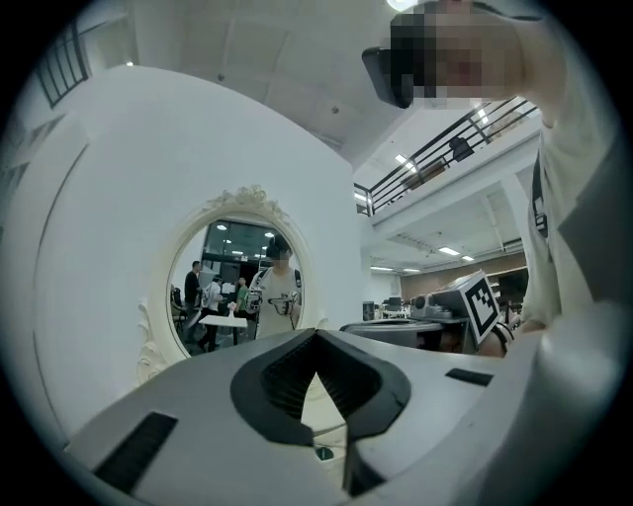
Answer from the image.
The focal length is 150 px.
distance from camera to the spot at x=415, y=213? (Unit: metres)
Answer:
2.213
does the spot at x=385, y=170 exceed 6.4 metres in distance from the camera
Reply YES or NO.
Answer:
NO.
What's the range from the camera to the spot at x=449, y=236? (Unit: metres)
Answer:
3.163
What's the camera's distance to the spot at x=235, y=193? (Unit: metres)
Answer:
0.455
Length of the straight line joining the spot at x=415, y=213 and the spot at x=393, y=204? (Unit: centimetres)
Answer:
50.7
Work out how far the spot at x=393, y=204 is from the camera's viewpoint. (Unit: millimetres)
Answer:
2580
